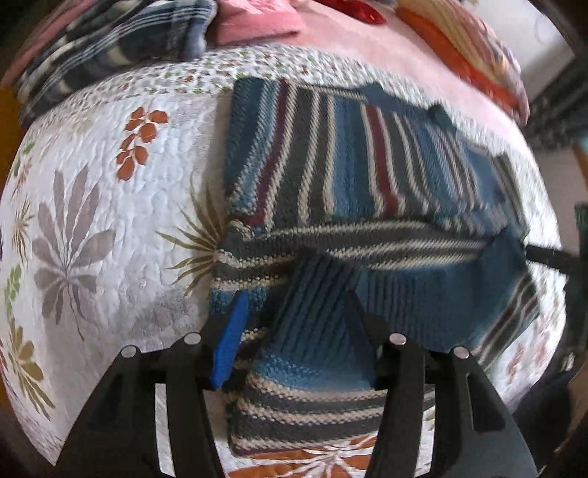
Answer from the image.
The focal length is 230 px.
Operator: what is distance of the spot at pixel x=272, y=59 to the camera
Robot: It's 0.245 metres away.
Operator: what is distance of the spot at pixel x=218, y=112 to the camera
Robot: It's 0.208 metres away.
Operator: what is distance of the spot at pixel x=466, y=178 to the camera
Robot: It's 0.235 metres away.
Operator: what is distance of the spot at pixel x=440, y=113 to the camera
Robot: It's 0.274 metres away.
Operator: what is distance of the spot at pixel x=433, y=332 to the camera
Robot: It's 0.172 metres away.
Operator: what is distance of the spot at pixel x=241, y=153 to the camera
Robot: It's 0.176 metres away.
